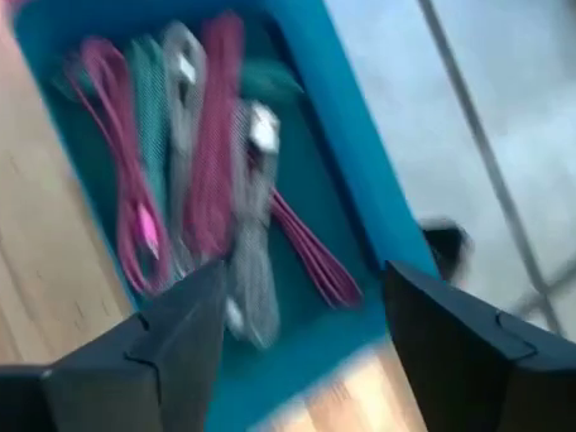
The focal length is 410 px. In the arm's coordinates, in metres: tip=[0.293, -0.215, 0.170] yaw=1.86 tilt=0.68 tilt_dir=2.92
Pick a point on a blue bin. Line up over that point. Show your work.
Blue bin: pixel (337, 186)
Spot straight below the gripper: (189, 288)
Gap right in the picture ≈ 0.112 m
Gap up in the picture ≈ 0.081 m
Picture right, in the arm's axes = (cos(yaw), sin(yaw)) = (cos(1.86), sin(1.86)) = (-0.285, 0.958)
Picture up, in the arm's axes = (-sin(yaw), cos(yaw)) = (-0.958, -0.285)
Move = gap right × picture right + gap up × picture up = 0.112 × (-0.285, 0.958) + 0.081 × (-0.958, -0.285) = (-0.110, 0.084) m
Goal = tip + move = (0.293, -0.215) + (-0.110, 0.084) = (0.183, -0.131) m
Length of the move = √((-0.110)² + 0.084²) = 0.138 m
Lined up already (within 0.02 m)? 0.138 ≥ 0.02, so no
